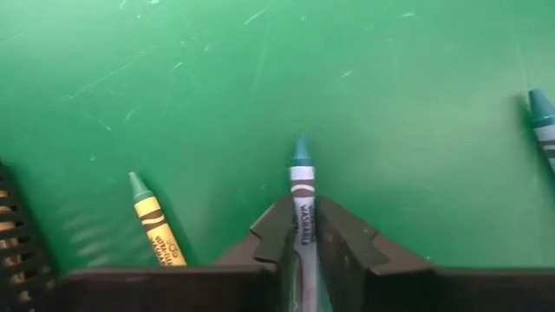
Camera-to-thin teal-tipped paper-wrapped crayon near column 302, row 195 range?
10.1 cm

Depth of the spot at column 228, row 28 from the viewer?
11.4 cm

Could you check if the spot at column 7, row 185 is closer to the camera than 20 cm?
yes

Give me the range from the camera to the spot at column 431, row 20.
10.4 cm

